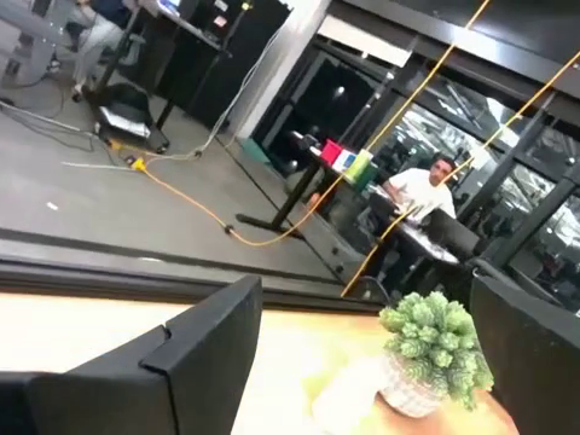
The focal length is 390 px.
Q: Camera distance of the surface at [265, 138] (m)? Roughly is fine. Number only.
A: 4.8
Q: i need the depth for the surface at [213, 109]
Answer in m. Roughly is fine. Number only.
A: 4.3
Q: Estimate the distance from the camera to the surface at [121, 46]. Answer in m. Roughly is fine. Number only.
A: 3.1
Q: I want the one farther from the camera, the surface at [491, 109] or the surface at [505, 280].
A: surface at [491, 109]
Q: is the camera less than 7.4 metres away from the surface at [493, 173]
A: yes
Q: Estimate how far from the lens the surface at [400, 328] is. Answer in m. Roughly is fine. Number only.
A: 0.5
